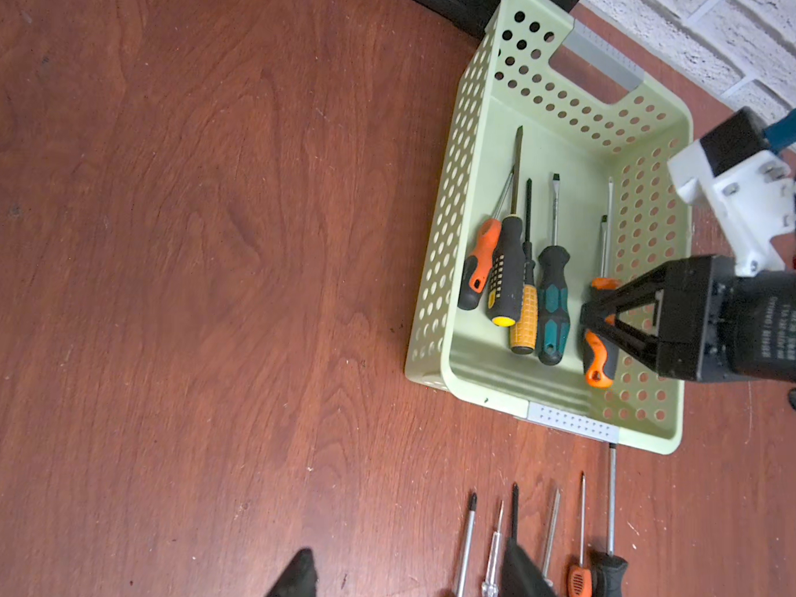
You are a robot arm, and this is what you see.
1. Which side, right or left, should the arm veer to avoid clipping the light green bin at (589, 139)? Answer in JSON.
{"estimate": "left"}
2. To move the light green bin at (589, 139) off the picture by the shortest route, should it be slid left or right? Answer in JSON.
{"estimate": "right"}
